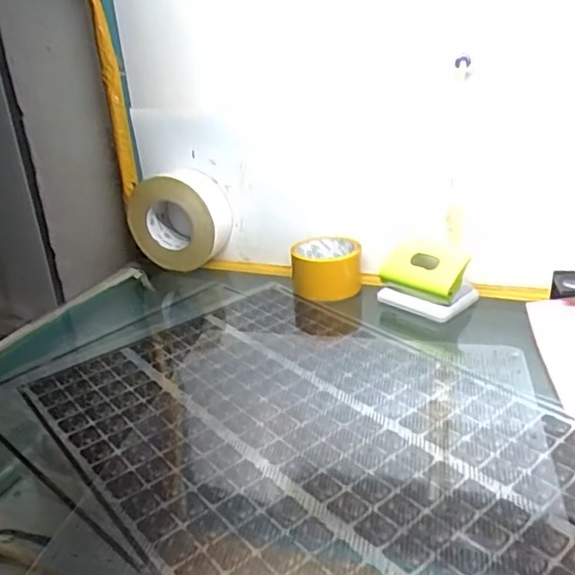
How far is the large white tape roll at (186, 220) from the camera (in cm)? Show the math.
Edges: (126, 220), (233, 220)
Actual size ≈ 15.9 cm
Size in the image = 233 - 126 = 107 px
Focal length ≈ 580 px
Depth = focal length * actual size / size in the image = 580 * 15.9 / 107 = 86.2 cm
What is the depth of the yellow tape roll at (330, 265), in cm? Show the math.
Edges: (291, 268), (361, 268)
Actual size ≈ 9.0 cm
Size in the image = 361 - 291 = 70 px
Depth = focal length * actual size / size in the image = 580 * 9.0 / 70 = 74.6 cm
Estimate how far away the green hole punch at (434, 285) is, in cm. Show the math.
Edges: (376, 294), (478, 294)
Actual size ≈ 12.4 cm
Size in the image = 478 - 376 = 102 px
Depth = focal length * actual size / size in the image = 580 * 12.4 / 102 = 70.5 cm
